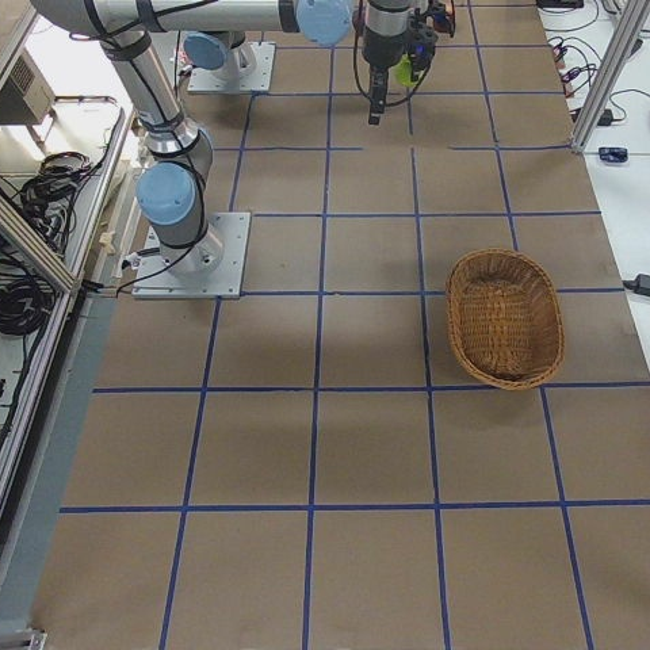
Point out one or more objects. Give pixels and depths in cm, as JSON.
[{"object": "aluminium frame post", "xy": [629, 29], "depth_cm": 110.1}, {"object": "grey electronics box", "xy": [27, 98], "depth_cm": 220.3}, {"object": "coiled black cables", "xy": [18, 308], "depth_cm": 199.2}]
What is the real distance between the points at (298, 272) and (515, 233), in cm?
55.5
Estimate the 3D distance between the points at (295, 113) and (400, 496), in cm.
113.7
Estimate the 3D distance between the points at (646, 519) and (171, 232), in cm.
110.2
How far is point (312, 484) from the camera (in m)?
0.969
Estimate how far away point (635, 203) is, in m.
1.411
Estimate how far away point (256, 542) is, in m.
0.920
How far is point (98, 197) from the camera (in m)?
2.221
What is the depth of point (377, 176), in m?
1.373
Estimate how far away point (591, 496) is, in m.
0.953
